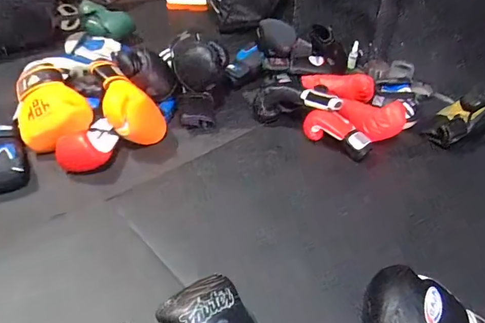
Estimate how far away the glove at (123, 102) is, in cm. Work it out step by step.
Edge pixels: (89, 66), (158, 142)
True size ≈ 30.9 cm
Size in pixels = √((158 - 89)² + (142 - 66)²) = 103 px
Focal length ≈ 400 px
Depth = focal length · true size / size in pixels = 400 · 30.9 / 103 = 120.0 cm
